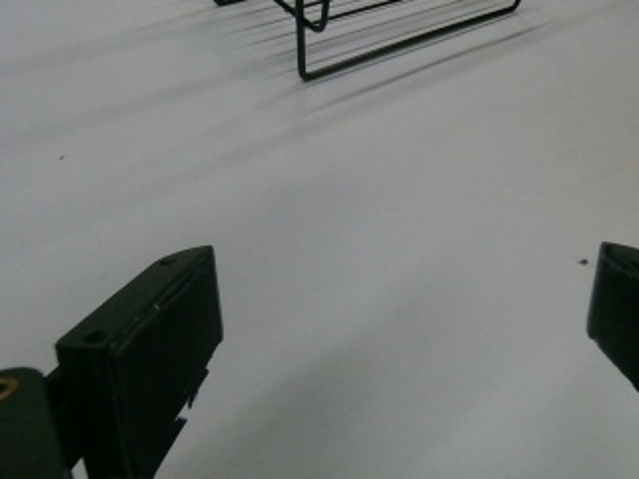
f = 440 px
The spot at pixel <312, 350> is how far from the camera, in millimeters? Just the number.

150

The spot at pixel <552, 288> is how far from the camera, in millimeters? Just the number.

166

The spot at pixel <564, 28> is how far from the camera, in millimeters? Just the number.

306

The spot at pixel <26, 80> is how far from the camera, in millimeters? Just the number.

241

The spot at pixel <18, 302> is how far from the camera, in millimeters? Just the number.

161

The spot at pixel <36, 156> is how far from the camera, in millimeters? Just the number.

206

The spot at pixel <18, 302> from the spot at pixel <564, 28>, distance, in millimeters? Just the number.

369

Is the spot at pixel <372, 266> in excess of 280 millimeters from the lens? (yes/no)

no

